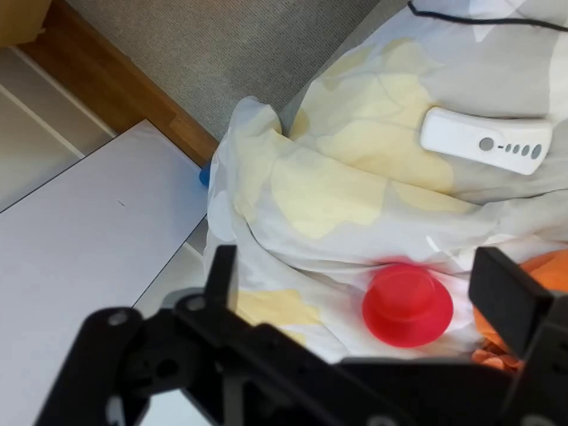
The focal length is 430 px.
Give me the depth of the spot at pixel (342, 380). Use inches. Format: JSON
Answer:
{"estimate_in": 3.1}
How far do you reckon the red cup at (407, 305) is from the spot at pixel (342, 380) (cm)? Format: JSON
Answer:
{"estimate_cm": 57.1}
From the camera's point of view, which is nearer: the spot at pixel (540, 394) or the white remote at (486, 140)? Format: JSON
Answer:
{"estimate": "spot at pixel (540, 394)"}
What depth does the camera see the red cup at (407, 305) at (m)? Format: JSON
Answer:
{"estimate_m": 0.617}
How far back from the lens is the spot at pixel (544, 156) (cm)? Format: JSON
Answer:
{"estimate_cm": 48.9}
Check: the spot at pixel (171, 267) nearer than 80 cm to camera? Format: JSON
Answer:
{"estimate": false}
